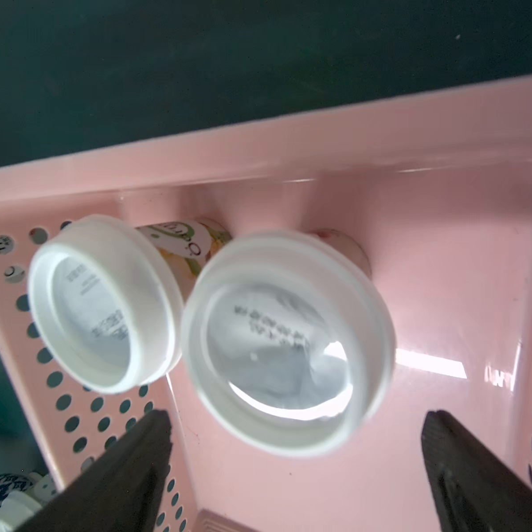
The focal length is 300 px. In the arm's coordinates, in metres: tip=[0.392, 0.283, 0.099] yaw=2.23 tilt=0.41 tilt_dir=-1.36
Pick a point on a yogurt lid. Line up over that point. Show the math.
Yogurt lid: at (288, 342)
Spot straight below the gripper: (292, 430)
Error right in the picture ≈ -0.004 m
Error up in the picture ≈ 0.026 m
Picture right, in the arm's axes = (cos(yaw), sin(yaw)) = (cos(2.23), sin(2.23)) = (-0.612, 0.790)
Picture up, in the arm's axes = (-sin(yaw), cos(yaw)) = (-0.790, -0.612)
Move = error right × picture right + error up × picture up = -0.004 × (-0.612, 0.790) + 0.026 × (-0.790, -0.612) = (-0.018, -0.019) m
New position = tip + move = (0.392, 0.283) + (-0.018, -0.019) = (0.374, 0.264) m
Distance to move = √((-0.018)² + (-0.019)²) = 0.026 m
Lined up already (within 0.02 m)? 0.026 ≥ 0.02, so no
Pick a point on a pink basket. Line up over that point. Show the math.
Pink basket: at (463, 281)
Spot straight below the gripper: (292, 430)
Error right in the picture ≈ 0.054 m
Error up in the picture ≈ 0.028 m
Picture right, in the arm's axes = (cos(yaw), sin(yaw)) = (cos(2.23), sin(2.23)) = (-0.612, 0.790)
Picture up, in the arm's axes = (-sin(yaw), cos(yaw)) = (-0.790, -0.612)
Move = error right × picture right + error up × picture up = 0.054 × (-0.612, 0.790) + 0.028 × (-0.790, -0.612) = (-0.055, 0.026) m
New position = tip + move = (0.392, 0.283) + (-0.055, 0.026) = (0.337, 0.309) m
Distance to move = √((-0.055)² + 0.026²) = 0.061 m
Lined up already (within 0.02 m)? 0.061 ≥ 0.02, so no
